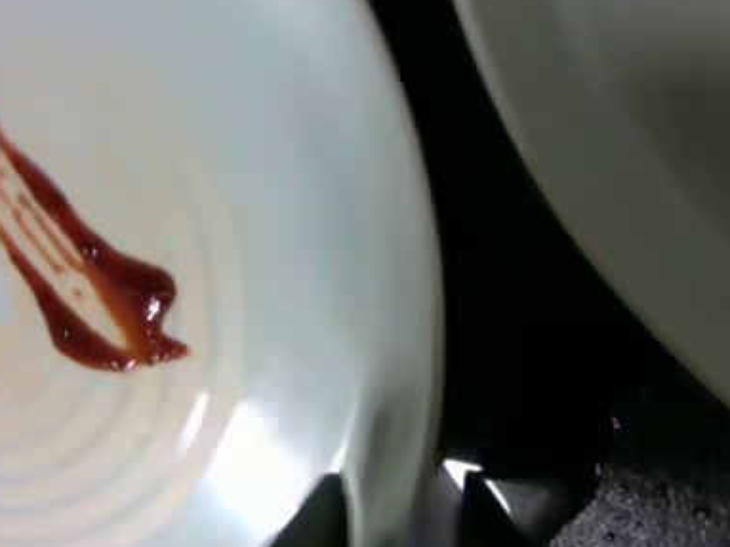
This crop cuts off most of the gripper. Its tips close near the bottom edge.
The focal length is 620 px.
Still short of the plate @ (115,262) after the jaws advance 4.4 cm straight ahead?
No.

left or right of the jaws: the plate @ (115,262)
left

Up or down, going by the wrist camera, to point the end effector at the plate @ (115,262)?
up

